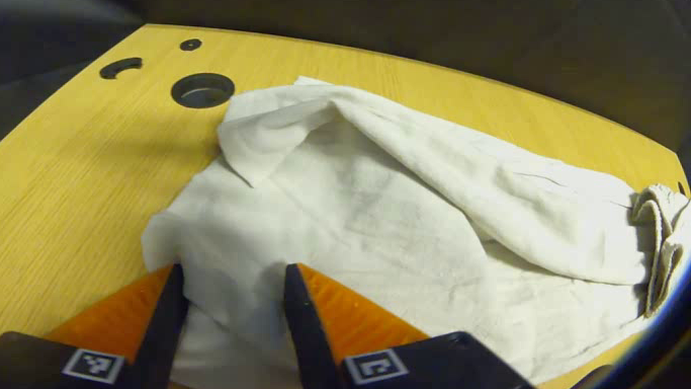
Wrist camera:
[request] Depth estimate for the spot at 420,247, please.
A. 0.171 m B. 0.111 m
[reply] A
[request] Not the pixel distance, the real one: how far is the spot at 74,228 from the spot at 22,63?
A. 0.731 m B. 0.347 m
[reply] B
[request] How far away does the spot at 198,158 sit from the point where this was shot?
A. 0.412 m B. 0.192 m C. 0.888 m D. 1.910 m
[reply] B
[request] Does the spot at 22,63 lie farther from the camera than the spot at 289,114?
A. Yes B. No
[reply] A
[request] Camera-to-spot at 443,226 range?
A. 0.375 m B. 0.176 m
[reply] B
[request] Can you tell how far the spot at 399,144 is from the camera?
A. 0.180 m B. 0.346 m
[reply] A
